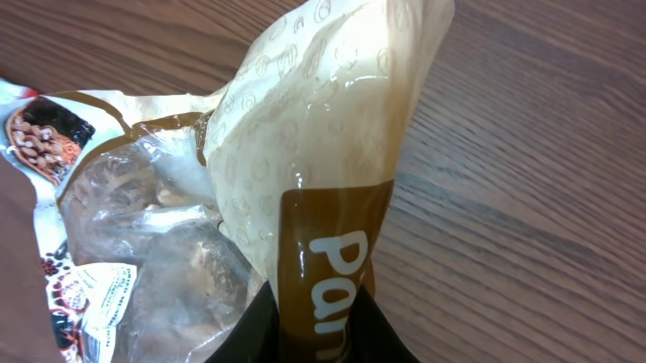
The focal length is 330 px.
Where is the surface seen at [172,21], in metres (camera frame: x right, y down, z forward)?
(-0.108, -0.116, 0.237)

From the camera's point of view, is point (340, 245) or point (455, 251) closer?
point (340, 245)

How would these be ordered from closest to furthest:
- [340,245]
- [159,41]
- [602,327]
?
1. [340,245]
2. [602,327]
3. [159,41]

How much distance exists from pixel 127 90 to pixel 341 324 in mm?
243

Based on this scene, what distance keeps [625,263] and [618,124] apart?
8.3 cm

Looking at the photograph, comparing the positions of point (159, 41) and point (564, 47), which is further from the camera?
point (159, 41)

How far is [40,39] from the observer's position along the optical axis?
251 mm

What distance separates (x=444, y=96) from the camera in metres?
0.210

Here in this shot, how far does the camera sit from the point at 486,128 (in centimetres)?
20.6

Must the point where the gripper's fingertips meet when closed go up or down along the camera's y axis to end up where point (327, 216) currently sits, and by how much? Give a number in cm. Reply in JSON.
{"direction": "up", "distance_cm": 2.7}

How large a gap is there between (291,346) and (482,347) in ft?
0.584

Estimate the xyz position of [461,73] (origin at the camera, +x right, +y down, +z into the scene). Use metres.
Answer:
(0.091, -0.069, 0.209)

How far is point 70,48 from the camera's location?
0.812ft

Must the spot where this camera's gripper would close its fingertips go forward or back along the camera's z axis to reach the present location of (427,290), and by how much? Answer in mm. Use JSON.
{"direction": "forward", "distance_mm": 112}

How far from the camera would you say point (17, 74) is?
0.253m

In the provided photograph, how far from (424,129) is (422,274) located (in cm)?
9.3

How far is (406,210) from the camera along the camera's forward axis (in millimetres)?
210

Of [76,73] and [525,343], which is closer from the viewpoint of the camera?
[525,343]

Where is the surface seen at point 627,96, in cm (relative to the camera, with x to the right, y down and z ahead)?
(18.5, -5.1, 19.6)

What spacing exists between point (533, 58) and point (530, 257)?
0.124m

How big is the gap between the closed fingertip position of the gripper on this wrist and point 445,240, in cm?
13.7

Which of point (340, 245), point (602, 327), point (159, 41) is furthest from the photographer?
point (159, 41)

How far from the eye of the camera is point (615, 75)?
0.197 metres

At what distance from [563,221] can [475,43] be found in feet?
0.404

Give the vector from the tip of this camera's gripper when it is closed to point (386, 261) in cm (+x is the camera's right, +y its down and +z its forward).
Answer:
(4.2, 1.8, 11.6)

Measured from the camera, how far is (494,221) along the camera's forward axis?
203mm

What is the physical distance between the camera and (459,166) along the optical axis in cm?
20.7
